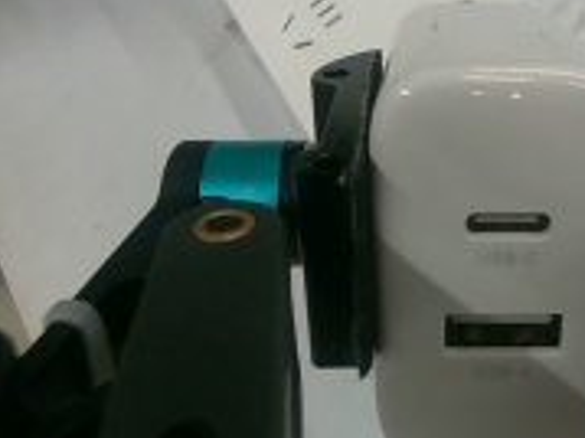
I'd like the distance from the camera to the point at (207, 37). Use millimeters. about 329 millimeters
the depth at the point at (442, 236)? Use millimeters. about 86 millimeters
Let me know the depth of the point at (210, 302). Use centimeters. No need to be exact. about 7 centimeters
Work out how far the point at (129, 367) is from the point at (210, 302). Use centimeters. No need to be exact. about 1 centimeter
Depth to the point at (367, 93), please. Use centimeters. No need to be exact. about 10 centimeters
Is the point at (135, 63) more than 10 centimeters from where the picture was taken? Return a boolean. true
